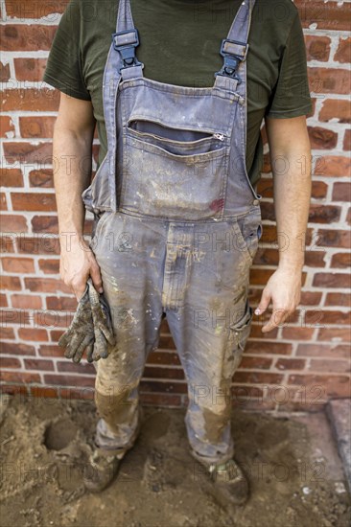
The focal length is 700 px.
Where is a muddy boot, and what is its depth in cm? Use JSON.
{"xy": [229, 483], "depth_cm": 237.6}
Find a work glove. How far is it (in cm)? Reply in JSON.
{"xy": [89, 329], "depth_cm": 210.0}
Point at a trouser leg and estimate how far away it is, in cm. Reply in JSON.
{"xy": [208, 328], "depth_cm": 207.3}
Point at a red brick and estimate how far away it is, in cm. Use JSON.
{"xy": [258, 378], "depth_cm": 264.1}
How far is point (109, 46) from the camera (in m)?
1.817
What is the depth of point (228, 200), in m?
1.912
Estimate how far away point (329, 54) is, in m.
2.054
